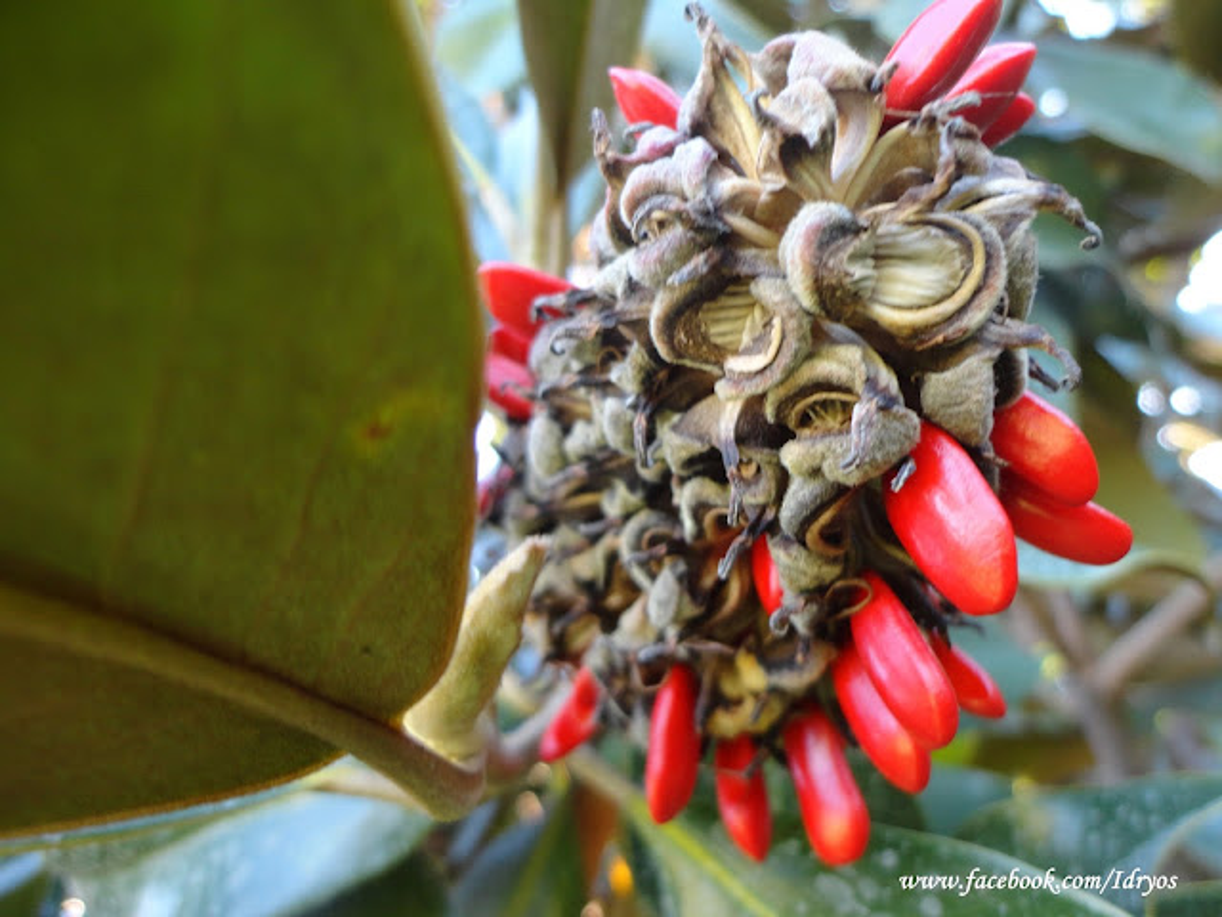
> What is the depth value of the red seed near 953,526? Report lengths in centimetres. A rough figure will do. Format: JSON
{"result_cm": 8}
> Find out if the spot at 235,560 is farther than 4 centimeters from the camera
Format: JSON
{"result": true}
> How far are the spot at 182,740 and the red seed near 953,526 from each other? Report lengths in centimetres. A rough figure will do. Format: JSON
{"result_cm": 5}
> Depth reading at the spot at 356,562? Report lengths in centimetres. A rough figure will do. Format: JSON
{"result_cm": 7}
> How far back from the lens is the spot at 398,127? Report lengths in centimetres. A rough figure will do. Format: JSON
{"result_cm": 6}
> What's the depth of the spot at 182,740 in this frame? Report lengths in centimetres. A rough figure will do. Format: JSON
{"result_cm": 8}
